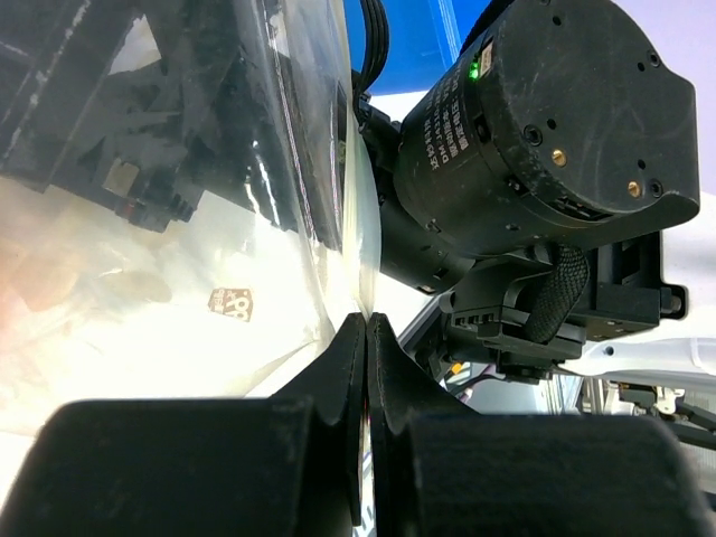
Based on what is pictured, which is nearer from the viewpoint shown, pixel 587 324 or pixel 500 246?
pixel 500 246

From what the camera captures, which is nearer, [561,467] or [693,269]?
[561,467]

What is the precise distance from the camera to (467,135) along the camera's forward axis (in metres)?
0.122

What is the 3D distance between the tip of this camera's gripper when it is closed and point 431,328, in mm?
345

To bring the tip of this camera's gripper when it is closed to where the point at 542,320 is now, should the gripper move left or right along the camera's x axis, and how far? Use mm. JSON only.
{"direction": "right", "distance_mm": 68}

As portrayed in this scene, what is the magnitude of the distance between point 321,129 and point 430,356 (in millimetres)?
371

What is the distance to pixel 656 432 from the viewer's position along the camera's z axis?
0.033 metres

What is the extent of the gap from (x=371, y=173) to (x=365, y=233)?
0.069 feet

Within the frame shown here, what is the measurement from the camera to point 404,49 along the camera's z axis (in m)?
0.287

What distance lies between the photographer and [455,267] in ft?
0.559

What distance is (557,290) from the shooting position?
0.161 meters

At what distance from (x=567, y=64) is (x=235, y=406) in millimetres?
123

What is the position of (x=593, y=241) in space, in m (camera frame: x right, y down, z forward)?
(0.077, -0.010, 0.146)

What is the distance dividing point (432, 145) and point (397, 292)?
31.6cm

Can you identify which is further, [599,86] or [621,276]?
[621,276]

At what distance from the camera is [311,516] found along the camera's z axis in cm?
4.5

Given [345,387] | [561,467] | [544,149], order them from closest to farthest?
[561,467]
[345,387]
[544,149]

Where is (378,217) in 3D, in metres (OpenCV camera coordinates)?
(0.005, -0.018, 0.157)

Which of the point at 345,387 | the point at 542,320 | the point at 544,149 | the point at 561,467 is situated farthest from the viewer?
the point at 542,320

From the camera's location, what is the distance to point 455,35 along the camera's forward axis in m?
0.263

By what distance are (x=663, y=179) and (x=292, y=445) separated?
12.9cm

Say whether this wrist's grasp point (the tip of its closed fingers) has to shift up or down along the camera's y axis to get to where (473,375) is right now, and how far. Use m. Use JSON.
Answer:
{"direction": "down", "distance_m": 0.120}

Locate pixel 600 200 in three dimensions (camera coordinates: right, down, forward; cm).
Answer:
(6.2, -1.8, 11.3)

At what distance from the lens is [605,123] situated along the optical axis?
0.384ft

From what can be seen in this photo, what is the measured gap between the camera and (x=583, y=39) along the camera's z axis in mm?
118

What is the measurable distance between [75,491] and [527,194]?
4.49 inches

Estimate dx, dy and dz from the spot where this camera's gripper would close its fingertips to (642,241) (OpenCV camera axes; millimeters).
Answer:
(114, -31, 29)
